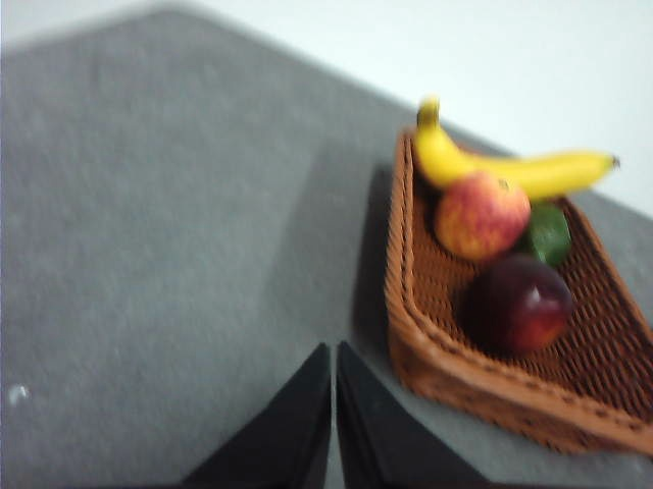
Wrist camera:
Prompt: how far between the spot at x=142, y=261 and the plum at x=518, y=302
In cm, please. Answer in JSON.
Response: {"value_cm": 21.9}

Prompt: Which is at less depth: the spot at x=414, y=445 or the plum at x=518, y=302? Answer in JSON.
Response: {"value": "spot at x=414, y=445"}

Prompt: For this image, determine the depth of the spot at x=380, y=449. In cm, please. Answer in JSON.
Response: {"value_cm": 7.4}

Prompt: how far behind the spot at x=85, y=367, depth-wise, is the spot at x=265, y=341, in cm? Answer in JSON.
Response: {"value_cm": 5.0}

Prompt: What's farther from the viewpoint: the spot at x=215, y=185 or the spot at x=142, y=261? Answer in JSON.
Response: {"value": "spot at x=215, y=185"}

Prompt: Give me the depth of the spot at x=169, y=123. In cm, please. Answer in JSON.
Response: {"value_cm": 37.9}

